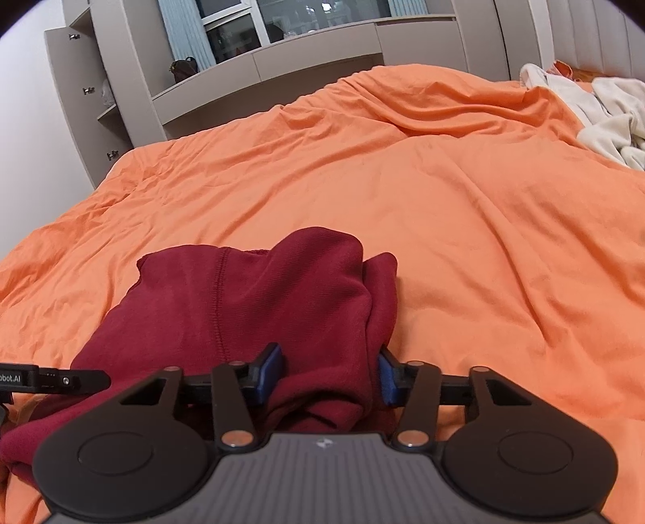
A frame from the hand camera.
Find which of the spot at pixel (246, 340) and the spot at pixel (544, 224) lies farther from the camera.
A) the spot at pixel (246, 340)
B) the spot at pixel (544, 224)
B
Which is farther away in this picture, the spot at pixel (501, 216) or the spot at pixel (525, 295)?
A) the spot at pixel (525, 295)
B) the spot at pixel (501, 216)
B
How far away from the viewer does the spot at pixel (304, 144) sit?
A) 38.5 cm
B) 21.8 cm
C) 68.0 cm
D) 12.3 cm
C
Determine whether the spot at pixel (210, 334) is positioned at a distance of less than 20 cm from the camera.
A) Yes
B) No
A
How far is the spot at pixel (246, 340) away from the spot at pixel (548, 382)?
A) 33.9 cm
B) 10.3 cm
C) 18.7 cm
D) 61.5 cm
C
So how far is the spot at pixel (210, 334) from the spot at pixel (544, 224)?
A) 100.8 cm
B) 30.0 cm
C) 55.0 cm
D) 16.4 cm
B
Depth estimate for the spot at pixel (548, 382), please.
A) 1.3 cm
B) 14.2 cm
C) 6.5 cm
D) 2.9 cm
B
